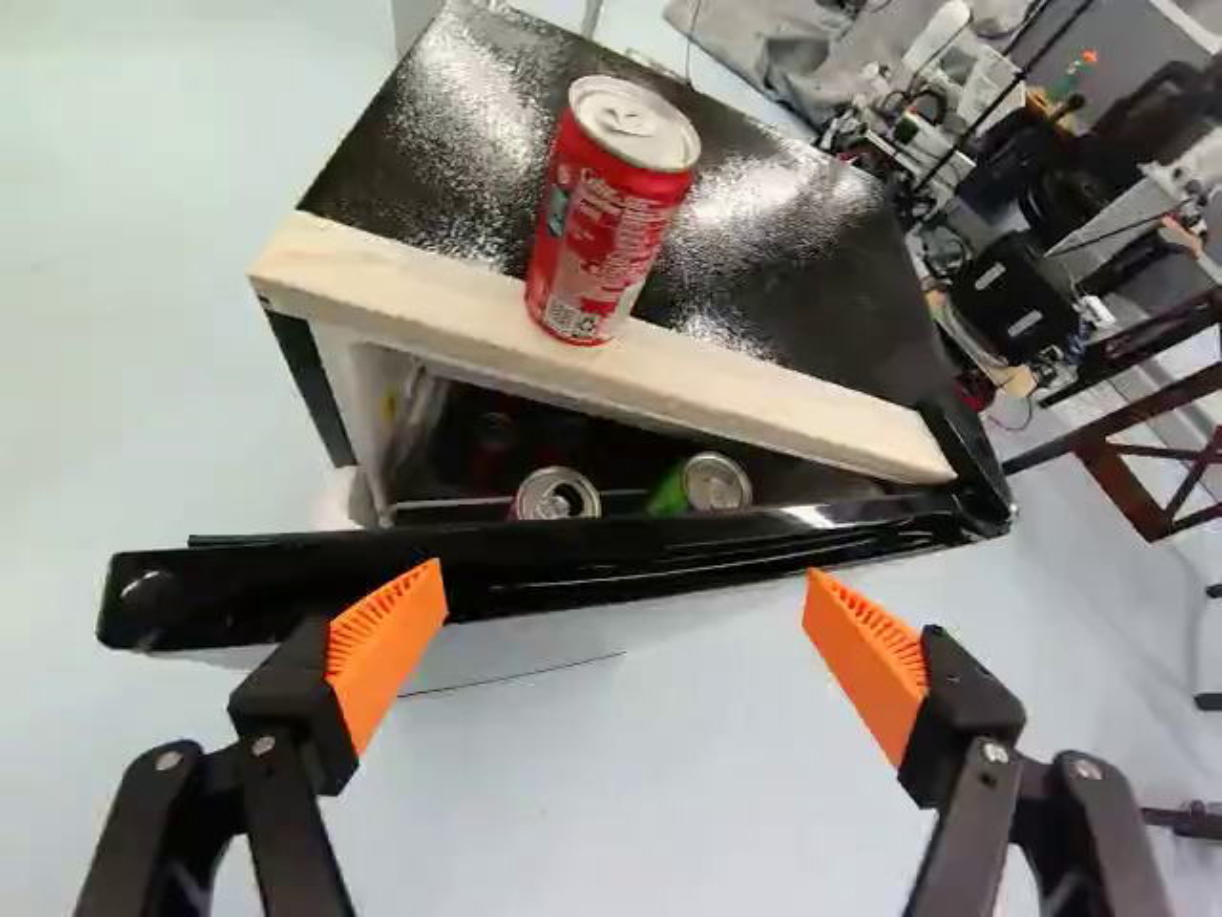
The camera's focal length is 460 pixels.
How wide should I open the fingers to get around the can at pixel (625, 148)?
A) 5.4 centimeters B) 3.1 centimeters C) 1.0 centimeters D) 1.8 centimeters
A) 5.4 centimeters
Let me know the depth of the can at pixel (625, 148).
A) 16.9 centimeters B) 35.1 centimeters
A) 16.9 centimeters
